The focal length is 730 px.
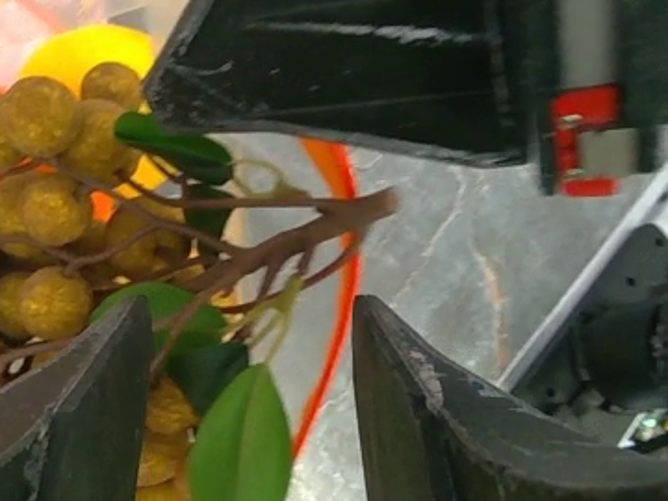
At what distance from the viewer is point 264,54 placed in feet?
0.433

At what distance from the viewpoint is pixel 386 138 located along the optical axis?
13.2cm

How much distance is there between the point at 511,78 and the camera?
10.7 centimetres

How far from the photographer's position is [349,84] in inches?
5.20

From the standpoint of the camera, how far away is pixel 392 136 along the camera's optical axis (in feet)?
0.432

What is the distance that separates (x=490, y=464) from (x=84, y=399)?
5.1cm

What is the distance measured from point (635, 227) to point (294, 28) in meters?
0.445

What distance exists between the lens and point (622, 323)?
17.00 inches

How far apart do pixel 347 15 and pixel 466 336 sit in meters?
0.348

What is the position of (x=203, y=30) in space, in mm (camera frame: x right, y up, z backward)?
(-24, 41, -131)

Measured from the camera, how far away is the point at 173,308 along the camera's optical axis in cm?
18.3

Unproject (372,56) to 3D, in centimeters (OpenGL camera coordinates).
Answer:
(0.6, 3.4, -12.6)

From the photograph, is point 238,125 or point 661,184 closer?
point 238,125

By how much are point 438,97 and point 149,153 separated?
80 mm

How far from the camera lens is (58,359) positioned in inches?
4.20

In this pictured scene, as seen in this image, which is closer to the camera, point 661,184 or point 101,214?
point 101,214

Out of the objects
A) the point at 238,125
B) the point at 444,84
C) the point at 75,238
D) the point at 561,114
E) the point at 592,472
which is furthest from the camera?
the point at 75,238

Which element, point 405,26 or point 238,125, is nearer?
point 405,26

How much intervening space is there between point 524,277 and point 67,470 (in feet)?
1.376

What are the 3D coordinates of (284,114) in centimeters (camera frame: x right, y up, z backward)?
(-1.0, 2.7, -14.1)

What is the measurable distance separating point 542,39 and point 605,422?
411 mm

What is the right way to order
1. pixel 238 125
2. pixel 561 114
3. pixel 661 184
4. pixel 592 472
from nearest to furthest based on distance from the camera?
pixel 592 472 → pixel 561 114 → pixel 238 125 → pixel 661 184

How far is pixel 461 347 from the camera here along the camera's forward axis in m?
0.445
